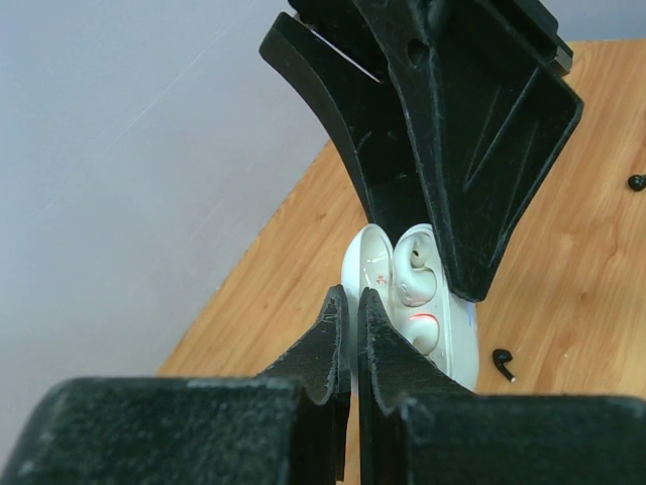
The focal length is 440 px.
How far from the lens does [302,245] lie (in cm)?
61.5

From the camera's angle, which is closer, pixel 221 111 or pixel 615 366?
pixel 615 366

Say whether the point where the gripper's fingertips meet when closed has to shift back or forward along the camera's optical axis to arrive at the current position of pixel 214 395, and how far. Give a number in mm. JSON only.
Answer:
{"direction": "back", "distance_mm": 114}

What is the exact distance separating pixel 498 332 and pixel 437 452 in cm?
42.6

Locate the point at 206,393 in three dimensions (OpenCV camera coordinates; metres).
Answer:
(-0.009, 0.012, 0.035)

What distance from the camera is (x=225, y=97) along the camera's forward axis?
0.582 meters

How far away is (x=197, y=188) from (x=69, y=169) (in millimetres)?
148

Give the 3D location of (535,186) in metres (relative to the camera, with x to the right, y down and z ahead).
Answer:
(0.074, -0.020, 0.147)

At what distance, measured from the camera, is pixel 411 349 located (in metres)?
0.095

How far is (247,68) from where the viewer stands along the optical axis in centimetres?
59.6

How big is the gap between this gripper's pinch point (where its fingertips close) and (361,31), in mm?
99

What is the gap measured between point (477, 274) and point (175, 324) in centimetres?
53.3

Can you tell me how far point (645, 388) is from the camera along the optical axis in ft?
1.092

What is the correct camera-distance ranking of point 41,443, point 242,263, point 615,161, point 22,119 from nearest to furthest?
point 41,443 → point 22,119 → point 615,161 → point 242,263

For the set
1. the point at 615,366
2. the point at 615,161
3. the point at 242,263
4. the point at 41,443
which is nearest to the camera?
the point at 41,443

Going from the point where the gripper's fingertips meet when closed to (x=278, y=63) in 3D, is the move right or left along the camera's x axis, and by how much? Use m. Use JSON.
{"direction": "left", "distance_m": 0.029}

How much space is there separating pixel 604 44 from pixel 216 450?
2.459ft

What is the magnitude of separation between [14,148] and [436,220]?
1.466 feet

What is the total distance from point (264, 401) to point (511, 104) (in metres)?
0.142

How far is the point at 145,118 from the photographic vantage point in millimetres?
514

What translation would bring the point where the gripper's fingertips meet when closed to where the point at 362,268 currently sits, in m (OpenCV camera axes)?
(0.003, -0.010, 0.003)

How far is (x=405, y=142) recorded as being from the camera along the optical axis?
17.8 centimetres

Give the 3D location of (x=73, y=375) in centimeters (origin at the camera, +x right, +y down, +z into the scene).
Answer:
(-28.3, 15.2, 51.8)

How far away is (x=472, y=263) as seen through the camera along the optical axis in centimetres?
13.9

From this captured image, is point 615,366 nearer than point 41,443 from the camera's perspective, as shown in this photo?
No

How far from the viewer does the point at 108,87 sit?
48.0 cm

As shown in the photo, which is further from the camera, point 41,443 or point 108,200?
point 108,200
